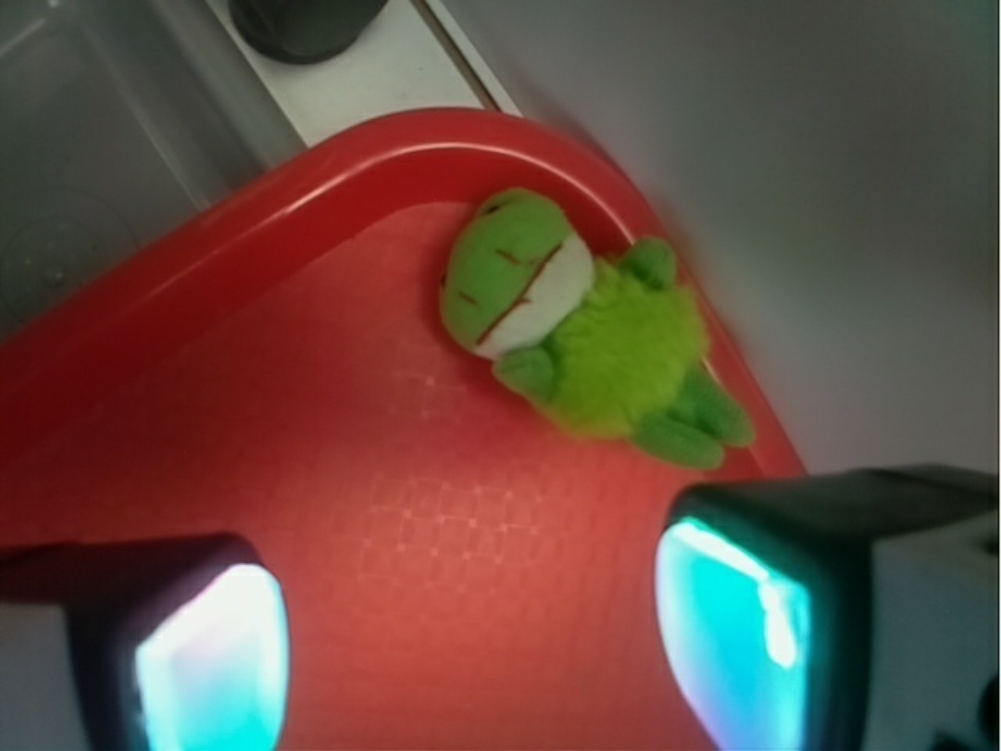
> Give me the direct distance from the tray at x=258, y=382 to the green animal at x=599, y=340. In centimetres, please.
7.6cm
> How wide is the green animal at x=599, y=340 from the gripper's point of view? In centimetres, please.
6.0cm
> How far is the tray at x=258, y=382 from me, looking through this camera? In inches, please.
4.6in
